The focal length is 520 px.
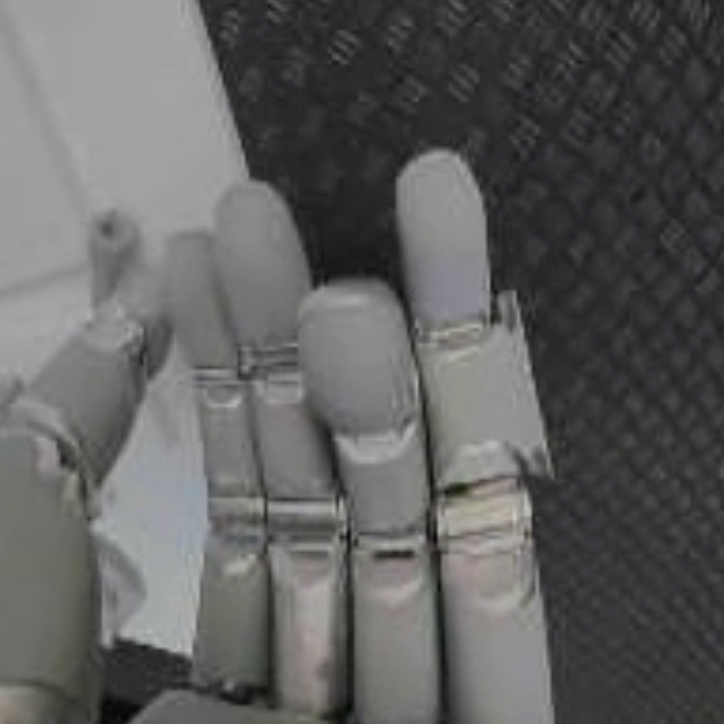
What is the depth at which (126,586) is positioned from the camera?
22.9 cm

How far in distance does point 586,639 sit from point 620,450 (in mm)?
94

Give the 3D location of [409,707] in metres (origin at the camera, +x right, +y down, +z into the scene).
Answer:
(0.011, 0.049, 0.086)

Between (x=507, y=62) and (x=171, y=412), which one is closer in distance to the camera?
(x=507, y=62)

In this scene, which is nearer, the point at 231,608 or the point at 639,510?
the point at 231,608

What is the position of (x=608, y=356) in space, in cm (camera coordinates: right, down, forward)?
(7.1, -0.2, 14.3)

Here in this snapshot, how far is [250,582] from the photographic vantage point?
0.103 m

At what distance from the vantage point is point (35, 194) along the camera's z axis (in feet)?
0.398

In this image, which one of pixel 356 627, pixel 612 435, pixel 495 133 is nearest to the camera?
pixel 356 627

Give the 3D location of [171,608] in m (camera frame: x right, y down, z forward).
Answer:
(-0.100, 0.110, 0.255)

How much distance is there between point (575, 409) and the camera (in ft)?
0.505

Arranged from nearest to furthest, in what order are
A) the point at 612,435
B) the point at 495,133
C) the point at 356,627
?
the point at 356,627
the point at 495,133
the point at 612,435

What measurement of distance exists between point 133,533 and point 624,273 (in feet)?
0.694

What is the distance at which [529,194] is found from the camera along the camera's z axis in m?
0.124

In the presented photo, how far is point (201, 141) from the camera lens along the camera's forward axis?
0.121m

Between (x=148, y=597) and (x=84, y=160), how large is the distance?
205mm

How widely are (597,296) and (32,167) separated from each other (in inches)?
6.13

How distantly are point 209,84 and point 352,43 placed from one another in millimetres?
35

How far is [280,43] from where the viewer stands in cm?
11.1

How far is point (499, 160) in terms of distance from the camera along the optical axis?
0.396 ft

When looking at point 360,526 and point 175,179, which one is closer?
point 360,526

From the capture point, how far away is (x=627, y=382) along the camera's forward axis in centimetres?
14.7
